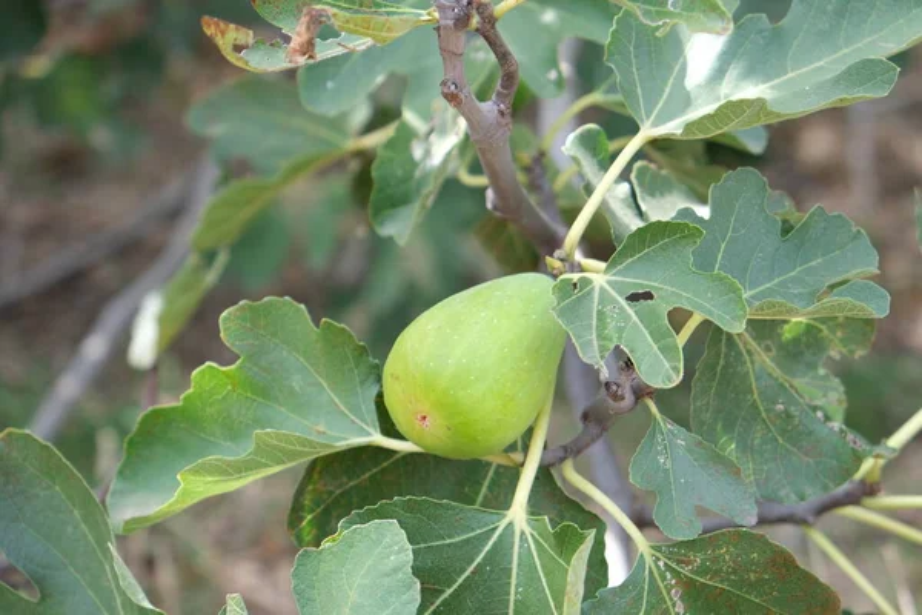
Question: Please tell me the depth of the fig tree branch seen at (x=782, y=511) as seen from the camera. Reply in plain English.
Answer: Around 18.3 inches.

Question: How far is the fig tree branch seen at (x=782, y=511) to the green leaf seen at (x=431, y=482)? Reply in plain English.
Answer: roughly 4.1 inches

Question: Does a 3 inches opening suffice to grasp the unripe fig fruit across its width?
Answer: Yes

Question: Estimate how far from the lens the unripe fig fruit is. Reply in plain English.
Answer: The unripe fig fruit sits about 15.0 inches away.

